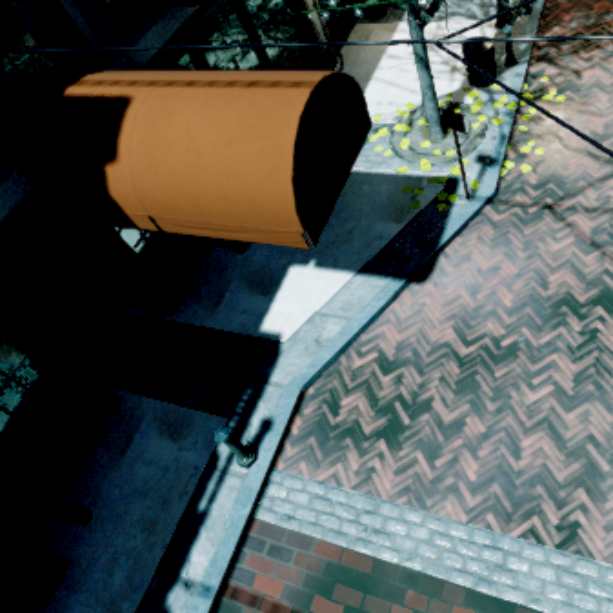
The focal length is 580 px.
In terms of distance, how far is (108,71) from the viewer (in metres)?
7.33

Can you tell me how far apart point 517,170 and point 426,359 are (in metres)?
3.90

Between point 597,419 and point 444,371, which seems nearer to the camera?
point 597,419

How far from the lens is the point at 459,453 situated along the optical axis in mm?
7602

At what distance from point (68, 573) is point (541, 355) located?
6.64 metres

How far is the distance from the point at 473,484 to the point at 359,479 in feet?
4.77

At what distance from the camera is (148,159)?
6243 millimetres

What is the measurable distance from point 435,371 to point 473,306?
1163 millimetres

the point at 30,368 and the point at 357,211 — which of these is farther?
the point at 357,211

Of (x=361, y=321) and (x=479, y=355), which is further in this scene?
(x=361, y=321)

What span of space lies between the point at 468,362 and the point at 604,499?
2.31 m

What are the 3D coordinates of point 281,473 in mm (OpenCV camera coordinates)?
(-252, 2102, 8342)

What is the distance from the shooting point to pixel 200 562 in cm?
799

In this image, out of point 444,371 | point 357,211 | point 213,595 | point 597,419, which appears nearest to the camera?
point 597,419

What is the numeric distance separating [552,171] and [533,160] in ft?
1.39

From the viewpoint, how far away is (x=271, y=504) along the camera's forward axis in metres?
8.17

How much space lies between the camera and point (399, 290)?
9066mm

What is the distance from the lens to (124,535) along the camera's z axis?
8.56 meters

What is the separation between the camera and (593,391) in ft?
24.1

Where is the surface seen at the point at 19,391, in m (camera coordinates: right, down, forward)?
(-3.51, 0.95, 8.24)

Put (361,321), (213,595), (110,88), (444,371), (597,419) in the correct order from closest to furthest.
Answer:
1. (110,88)
2. (597,419)
3. (213,595)
4. (444,371)
5. (361,321)

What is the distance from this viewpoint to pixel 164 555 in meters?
8.21

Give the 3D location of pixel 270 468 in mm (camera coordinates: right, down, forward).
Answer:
(-395, 2029, 8350)
